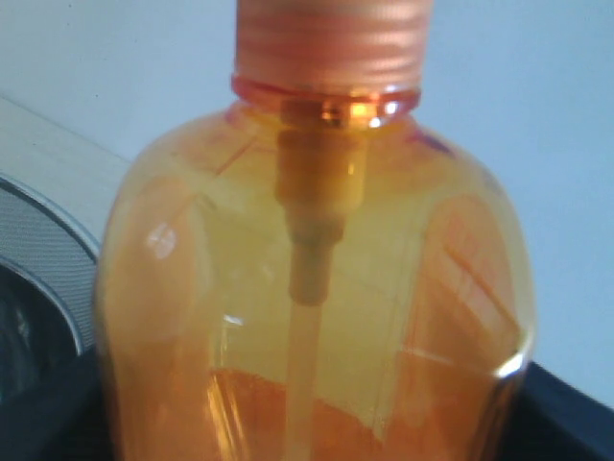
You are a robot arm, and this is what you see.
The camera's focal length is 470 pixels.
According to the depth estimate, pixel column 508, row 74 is 376 mm from the camera.
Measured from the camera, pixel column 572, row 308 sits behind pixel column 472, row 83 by 69 mm.
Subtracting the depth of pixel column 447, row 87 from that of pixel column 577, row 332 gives 74 mm.
